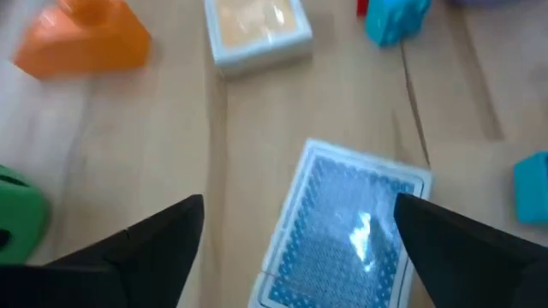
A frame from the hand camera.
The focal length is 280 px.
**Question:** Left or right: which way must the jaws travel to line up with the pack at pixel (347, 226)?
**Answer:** right

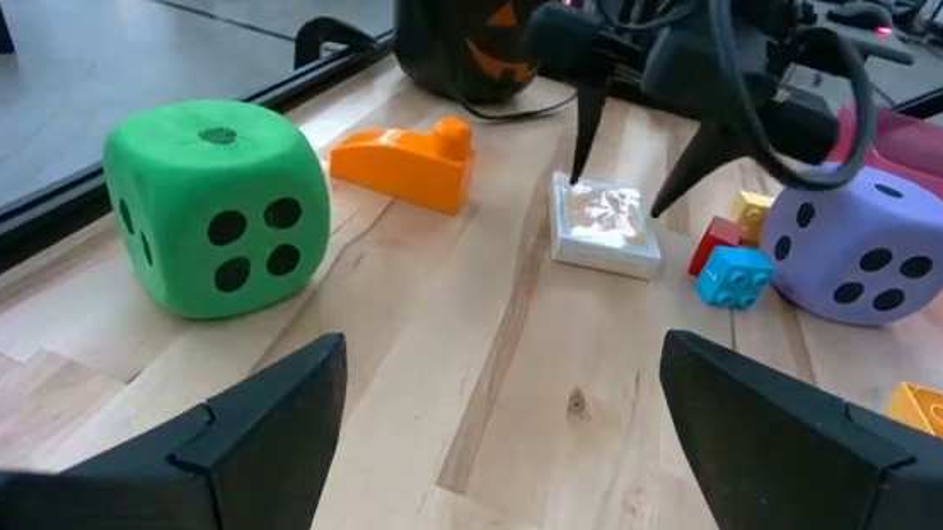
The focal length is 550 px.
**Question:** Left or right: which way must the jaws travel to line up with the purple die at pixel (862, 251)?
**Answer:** right

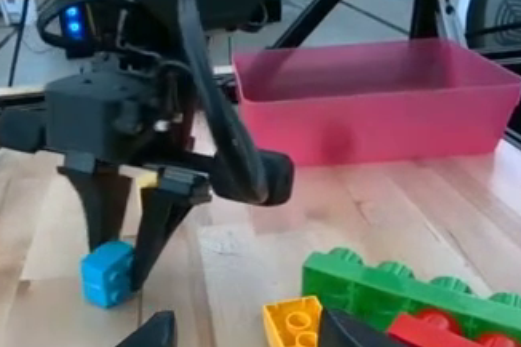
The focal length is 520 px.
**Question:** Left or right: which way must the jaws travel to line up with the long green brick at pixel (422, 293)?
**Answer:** right

